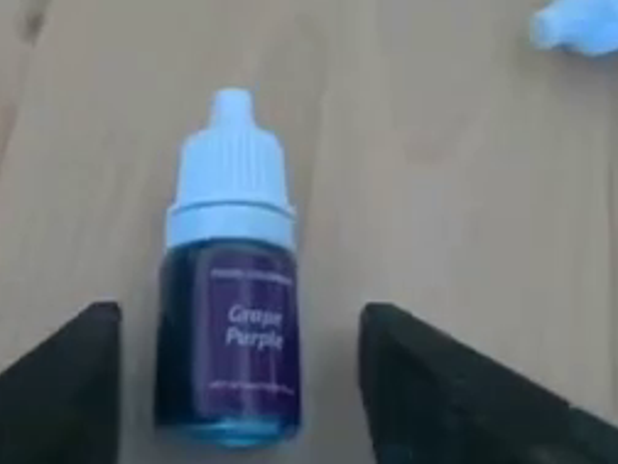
1. How far does the spot at pixel x=499, y=391 lie from the point of view of this shot?
8.1 cm
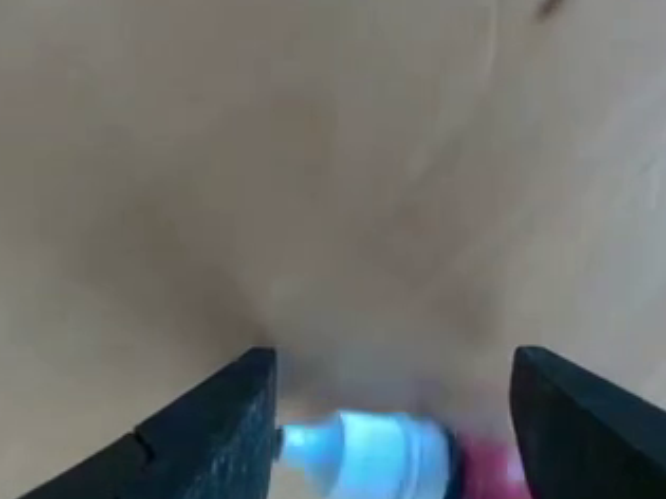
2. How far does the spot at pixel x=3, y=400 lie from the point of view of this shot?
10.3 cm
